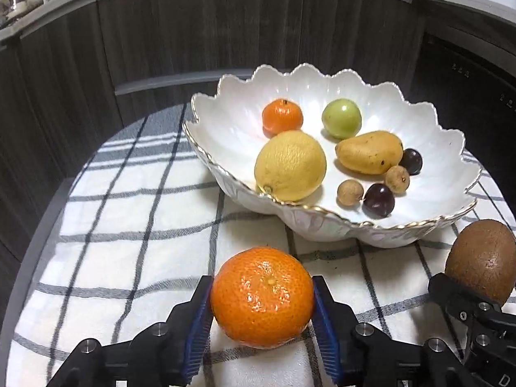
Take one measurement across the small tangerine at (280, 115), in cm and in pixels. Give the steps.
Actual size ≈ 4.7 cm
Edge pixels: (261, 121), (302, 110)
Apparent size = √((302 − 261)² + (121 − 110)²) = 42 px
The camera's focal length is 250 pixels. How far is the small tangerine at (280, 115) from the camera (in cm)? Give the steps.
Depth = focal length × actual size / apparent size = 250 × 4.7 / 42 = 28.0 cm
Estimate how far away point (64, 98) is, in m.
0.600
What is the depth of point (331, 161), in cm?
25.5
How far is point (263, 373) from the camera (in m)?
0.129
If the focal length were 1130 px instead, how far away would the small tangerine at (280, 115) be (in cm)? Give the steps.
Depth = focal length × actual size / apparent size = 1130 × 4.7 / 42 = 126.5 cm
